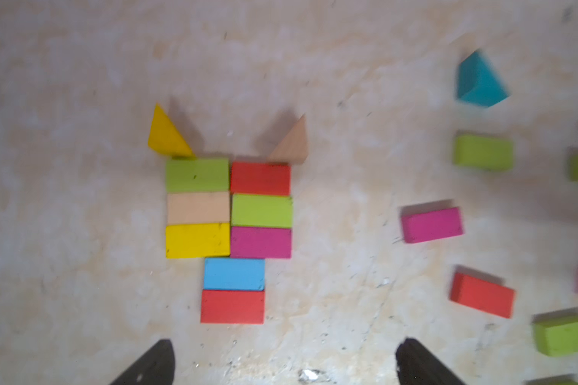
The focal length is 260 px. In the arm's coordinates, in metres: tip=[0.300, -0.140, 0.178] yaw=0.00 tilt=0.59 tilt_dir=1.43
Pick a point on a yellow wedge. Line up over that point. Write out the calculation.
Yellow wedge: at (167, 136)
Spot straight below the gripper: (269, 282)
Offset right in the picture ~ -0.095 m
Offset up in the picture ~ 0.129 m
Picture right, in the arm's axes = (cos(yaw), sin(yaw)) = (cos(0.00), sin(0.00)) = (1.000, 0.000)
Picture up, in the arm's axes = (-sin(yaw), cos(yaw)) = (0.000, 1.000)
Move = offset right * picture right + offset up * picture up = -0.095 * (1.000, 0.000) + 0.129 * (0.000, 1.000) = (-0.095, 0.129) m
Target = tip + move = (0.300, -0.140) + (-0.095, 0.129) = (0.205, -0.011) m
Distance to move = sqrt((-0.095)**2 + 0.129**2) = 0.160 m
Lined up before the move (within 0.02 m)? 0.160 >= 0.02, so no
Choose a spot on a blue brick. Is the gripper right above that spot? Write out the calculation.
Blue brick: at (234, 273)
Spot straight below the gripper: (269, 282)
Offset right in the picture ~ -0.034 m
Offset up in the picture ~ 0.010 m
Picture right, in the arm's axes = (cos(yaw), sin(yaw)) = (cos(0.00), sin(0.00)) = (1.000, 0.000)
Picture up, in the arm's axes = (-sin(yaw), cos(yaw)) = (0.000, 1.000)
Move = offset right * picture right + offset up * picture up = -0.034 * (1.000, 0.000) + 0.010 * (0.000, 1.000) = (-0.034, 0.010) m
Target = tip + move = (0.300, -0.140) + (-0.034, 0.010) = (0.266, -0.130) m
Distance to move = sqrt((-0.034)**2 + 0.010**2) = 0.035 m
Lined up (within 0.02 m)? 0.035 >= 0.02, so no
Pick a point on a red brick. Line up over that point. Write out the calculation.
Red brick: at (232, 305)
Spot straight below the gripper: (269, 282)
Offset right in the picture ~ -0.035 m
Offset up in the picture ~ -0.019 m
Picture right, in the arm's axes = (cos(yaw), sin(yaw)) = (cos(0.00), sin(0.00)) = (1.000, 0.000)
Picture up, in the arm's axes = (-sin(yaw), cos(yaw)) = (0.000, 1.000)
Move = offset right * picture right + offset up * picture up = -0.035 * (1.000, 0.000) + (-0.019) * (0.000, 1.000) = (-0.035, -0.019) m
Target = tip + move = (0.300, -0.140) + (-0.035, -0.019) = (0.265, -0.159) m
Distance to move = sqrt((-0.035)**2 + (-0.019)**2) = 0.040 m
Lined up before the move (within 0.02 m)? 0.040 >= 0.02, so no
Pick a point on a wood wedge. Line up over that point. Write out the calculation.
Wood wedge: at (291, 144)
Spot straight below the gripper: (269, 282)
Offset right in the picture ~ 0.020 m
Offset up in the picture ~ 0.126 m
Picture right, in the arm's axes = (cos(yaw), sin(yaw)) = (cos(0.00), sin(0.00)) = (1.000, 0.000)
Picture up, in the arm's axes = (-sin(yaw), cos(yaw)) = (0.000, 1.000)
Move = offset right * picture right + offset up * picture up = 0.020 * (1.000, 0.000) + 0.126 * (0.000, 1.000) = (0.020, 0.126) m
Target = tip + move = (0.300, -0.140) + (0.020, 0.126) = (0.320, -0.014) m
Distance to move = sqrt(0.020**2 + 0.126**2) = 0.128 m
Lined up before the move (within 0.02 m)? 0.128 >= 0.02, so no
